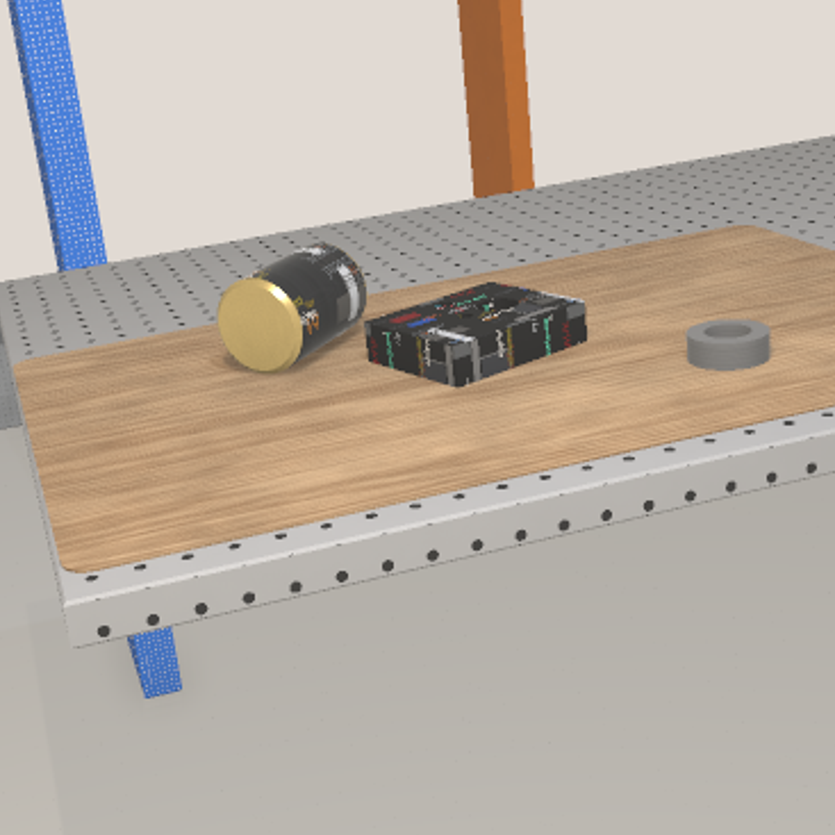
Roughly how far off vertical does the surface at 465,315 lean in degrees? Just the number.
89
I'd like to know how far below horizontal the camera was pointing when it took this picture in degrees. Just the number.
20
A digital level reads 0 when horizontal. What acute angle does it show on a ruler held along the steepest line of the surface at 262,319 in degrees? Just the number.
90
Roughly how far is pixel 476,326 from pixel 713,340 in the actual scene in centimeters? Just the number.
16.2
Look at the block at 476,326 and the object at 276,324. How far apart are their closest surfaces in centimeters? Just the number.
3.0
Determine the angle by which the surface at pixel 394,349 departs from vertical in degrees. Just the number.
0
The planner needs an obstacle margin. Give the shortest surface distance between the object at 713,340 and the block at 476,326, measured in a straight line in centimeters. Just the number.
8.3
